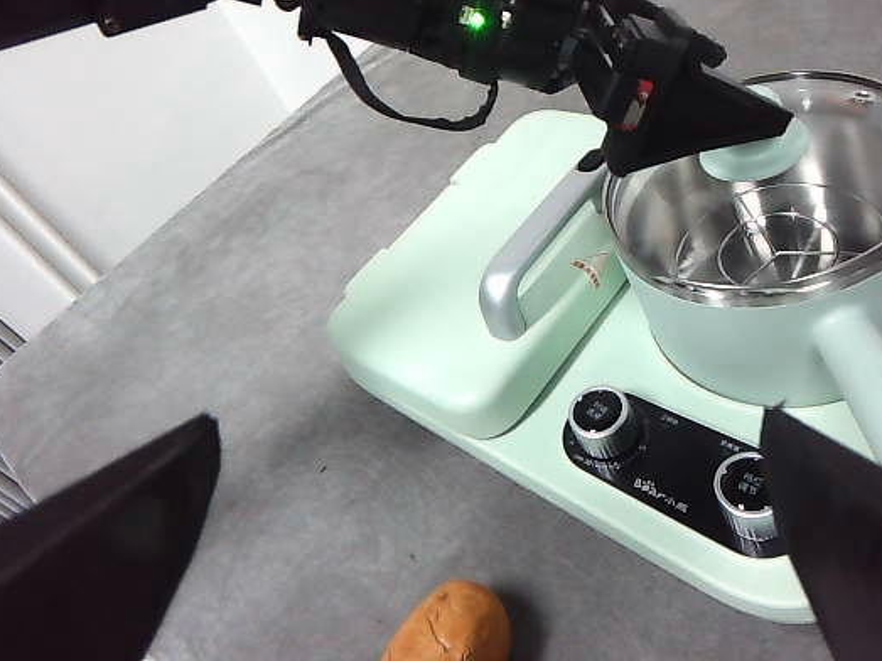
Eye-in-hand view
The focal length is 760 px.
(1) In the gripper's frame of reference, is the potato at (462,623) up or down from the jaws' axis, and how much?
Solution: 236 millimeters down
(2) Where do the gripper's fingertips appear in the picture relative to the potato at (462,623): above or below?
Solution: above
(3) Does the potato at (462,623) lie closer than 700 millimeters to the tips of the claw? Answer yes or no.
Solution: yes
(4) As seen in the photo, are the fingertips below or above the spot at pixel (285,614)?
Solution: above
